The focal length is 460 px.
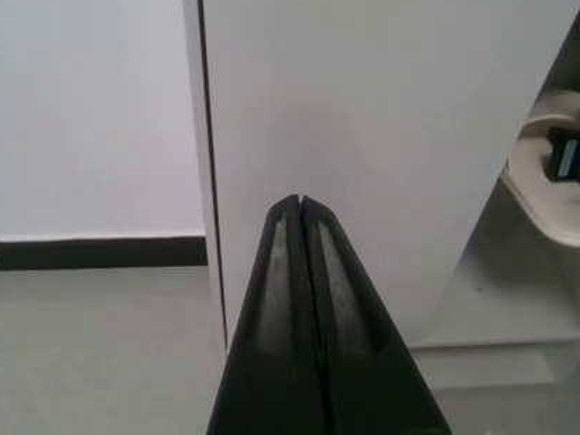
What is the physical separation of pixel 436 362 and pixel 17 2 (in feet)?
2.26

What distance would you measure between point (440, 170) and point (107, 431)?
0.52m

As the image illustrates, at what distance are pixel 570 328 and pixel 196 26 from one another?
561 millimetres

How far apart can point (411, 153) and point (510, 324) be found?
1.133 ft

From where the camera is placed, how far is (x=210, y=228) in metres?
0.37

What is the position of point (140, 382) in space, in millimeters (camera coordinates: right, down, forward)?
(-209, 229, 623)

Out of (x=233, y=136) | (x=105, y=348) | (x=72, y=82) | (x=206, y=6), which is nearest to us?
(x=206, y=6)

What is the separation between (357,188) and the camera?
0.36 metres

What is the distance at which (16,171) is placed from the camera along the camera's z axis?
2.000 ft

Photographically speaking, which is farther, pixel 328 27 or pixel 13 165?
pixel 13 165

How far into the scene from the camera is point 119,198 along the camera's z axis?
0.66 m

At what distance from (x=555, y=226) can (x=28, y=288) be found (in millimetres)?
719

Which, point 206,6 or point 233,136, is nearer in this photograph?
point 206,6

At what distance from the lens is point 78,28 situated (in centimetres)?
49.7

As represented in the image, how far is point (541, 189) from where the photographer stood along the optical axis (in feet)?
1.35

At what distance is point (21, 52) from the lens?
1.669 feet

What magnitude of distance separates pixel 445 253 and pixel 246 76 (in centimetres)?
25.2

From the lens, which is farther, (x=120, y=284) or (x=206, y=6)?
(x=120, y=284)

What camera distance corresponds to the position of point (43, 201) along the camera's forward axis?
25.43 inches

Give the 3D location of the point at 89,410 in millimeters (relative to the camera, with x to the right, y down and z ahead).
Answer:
(-269, 258, 592)

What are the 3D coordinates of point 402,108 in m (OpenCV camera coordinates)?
(0.075, -0.074, 0.317)

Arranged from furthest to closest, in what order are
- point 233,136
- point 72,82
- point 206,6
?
point 72,82 → point 233,136 → point 206,6

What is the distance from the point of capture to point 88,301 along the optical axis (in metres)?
0.70
